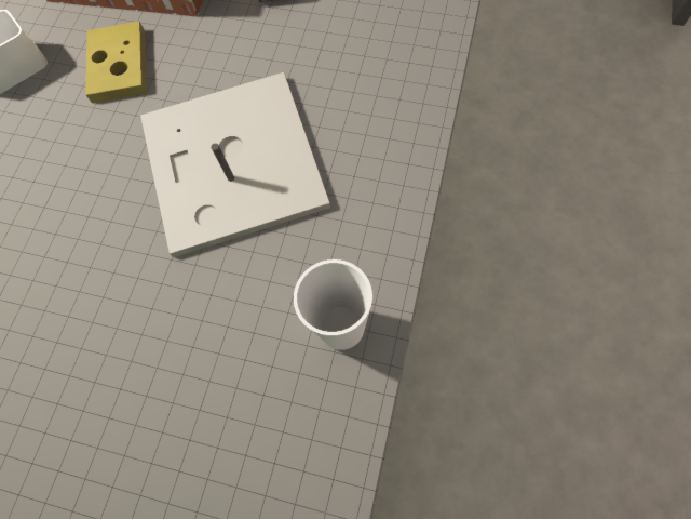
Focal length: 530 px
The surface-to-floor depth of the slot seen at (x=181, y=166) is 5 millimeters.
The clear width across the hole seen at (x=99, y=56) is 23 millimeters.
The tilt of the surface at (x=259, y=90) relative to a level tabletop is 0 deg.
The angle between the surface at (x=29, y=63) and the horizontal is 90 deg.
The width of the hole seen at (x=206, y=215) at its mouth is 28 millimeters.
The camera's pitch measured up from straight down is 22 deg.
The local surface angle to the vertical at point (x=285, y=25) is 90 deg.
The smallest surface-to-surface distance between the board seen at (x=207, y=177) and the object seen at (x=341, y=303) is 118 millimeters.
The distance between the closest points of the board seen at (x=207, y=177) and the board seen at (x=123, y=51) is 43 millimeters.
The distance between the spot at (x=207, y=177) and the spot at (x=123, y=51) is 245 millimeters.
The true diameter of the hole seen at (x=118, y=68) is 25 millimeters.
